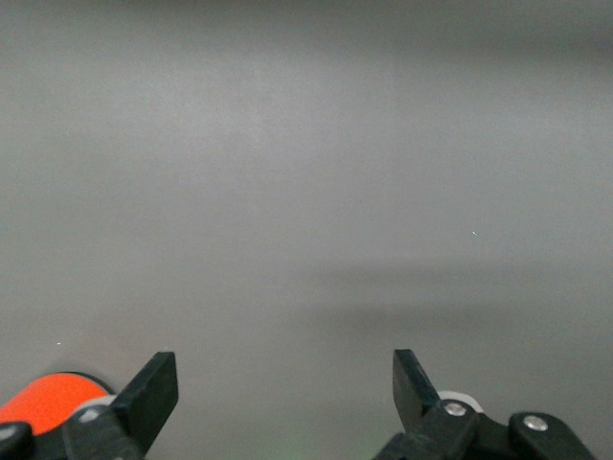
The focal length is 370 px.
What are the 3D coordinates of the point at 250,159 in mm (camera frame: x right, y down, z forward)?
(-93, -117, 582)

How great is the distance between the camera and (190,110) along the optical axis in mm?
571

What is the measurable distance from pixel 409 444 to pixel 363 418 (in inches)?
25.03

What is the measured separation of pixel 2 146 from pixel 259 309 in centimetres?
48.2

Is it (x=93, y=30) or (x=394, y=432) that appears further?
(x=394, y=432)

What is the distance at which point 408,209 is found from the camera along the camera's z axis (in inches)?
23.31

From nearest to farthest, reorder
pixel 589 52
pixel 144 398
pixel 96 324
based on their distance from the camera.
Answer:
1. pixel 144 398
2. pixel 589 52
3. pixel 96 324

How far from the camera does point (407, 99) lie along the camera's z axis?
0.565 m

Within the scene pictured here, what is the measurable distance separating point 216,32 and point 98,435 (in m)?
0.582

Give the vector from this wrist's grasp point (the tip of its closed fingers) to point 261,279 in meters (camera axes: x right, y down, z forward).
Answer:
(-0.068, 0.012, 0.449)

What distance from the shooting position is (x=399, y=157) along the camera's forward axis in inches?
22.80

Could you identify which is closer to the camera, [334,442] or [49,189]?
[49,189]

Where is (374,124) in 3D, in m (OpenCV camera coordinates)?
(0.101, -0.170, 0.571)

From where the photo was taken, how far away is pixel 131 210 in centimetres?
59.7

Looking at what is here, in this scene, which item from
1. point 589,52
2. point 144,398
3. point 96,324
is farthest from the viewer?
point 96,324

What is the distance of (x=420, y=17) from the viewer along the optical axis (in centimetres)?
54.5

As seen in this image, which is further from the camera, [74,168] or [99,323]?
[99,323]

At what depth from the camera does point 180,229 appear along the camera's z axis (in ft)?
1.973

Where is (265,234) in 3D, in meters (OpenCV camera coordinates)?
(-0.071, 0.000, 0.601)

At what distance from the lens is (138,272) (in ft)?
2.015

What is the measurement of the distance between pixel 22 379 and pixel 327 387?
0.536 metres

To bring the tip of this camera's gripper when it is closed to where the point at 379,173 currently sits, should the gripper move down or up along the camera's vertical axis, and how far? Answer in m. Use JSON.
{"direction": "up", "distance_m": 0.157}

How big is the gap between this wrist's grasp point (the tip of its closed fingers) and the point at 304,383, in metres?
0.518

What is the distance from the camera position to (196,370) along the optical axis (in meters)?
0.642

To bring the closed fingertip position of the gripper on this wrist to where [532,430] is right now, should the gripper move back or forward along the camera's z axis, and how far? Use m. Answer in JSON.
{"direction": "back", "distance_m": 0.071}

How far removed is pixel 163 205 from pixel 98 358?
298mm

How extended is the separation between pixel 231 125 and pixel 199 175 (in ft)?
0.308
